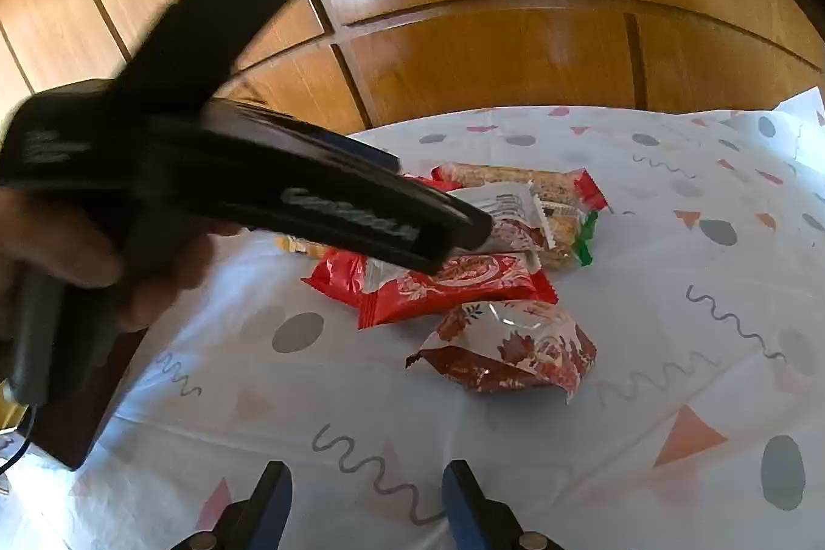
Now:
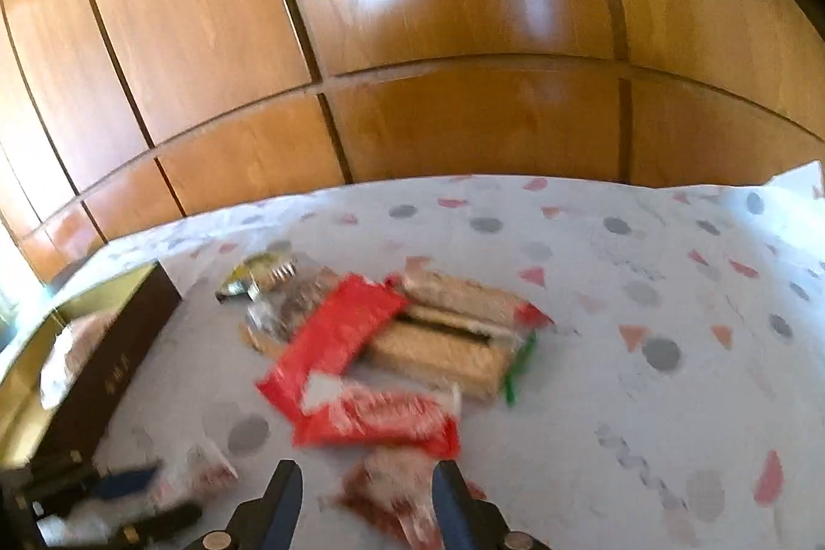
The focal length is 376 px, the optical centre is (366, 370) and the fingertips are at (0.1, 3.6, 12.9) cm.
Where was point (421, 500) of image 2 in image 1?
[535, 335]
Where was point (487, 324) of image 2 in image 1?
[546, 201]
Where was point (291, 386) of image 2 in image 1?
[347, 271]
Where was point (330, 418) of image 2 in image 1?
[400, 289]
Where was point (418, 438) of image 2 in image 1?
[505, 288]
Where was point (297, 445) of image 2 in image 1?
[365, 324]
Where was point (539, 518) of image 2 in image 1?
[653, 366]
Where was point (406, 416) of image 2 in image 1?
[487, 273]
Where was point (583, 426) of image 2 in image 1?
[665, 285]
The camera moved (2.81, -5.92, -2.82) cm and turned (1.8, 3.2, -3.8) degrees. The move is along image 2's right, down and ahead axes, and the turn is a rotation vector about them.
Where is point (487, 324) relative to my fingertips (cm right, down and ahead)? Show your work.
In image 1: (546, 201)
Lens distortion: too large to triangulate
Estimated depth ≈ 22.5 cm
Right of the camera ≈ 7.5 cm
Down from the camera ≈ -2.9 cm
Offset = (right, down, depth) - fingertips = (7.5, -2.9, 22.5) - (0.1, 3.6, 12.9) = (7.4, -6.5, 9.6) cm
Between the fingers? no
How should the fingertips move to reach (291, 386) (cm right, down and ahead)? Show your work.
In image 1: (347, 271)
Lens distortion: small
Without the rotation = (347, 271) rotated by (-1.8, -3.2, 3.8) degrees = (332, 281)
Parallax in y = 281 - 386 = -105 px
Pixels from centre = 281 - 370 = -89 px
Depth = (focal length * move down - pixels from centre * move ahead) / parallax = (376 * (-5.92) - (-89) * (-2.82)) / (-105) = (-2225.92 - 250.98) / (-105) = -2476.9 / (-105) = 23.6 cm
Right of the camera = (x - centre x) * depth / focal length = (291 - 366) * 23.6 / 376 = -4.7 cm
Down from the camera = (y - centre y) * depth / focal length = (386 - 370) * 23.6 / 376 = 1.0 cm
Offset = (right, down, depth) - fingertips = (-4.7, 1.0, 23.6) - (0.1, 3.6, 12.9) = (-4.8, -2.6, 10.7) cm
Between the fingers? no
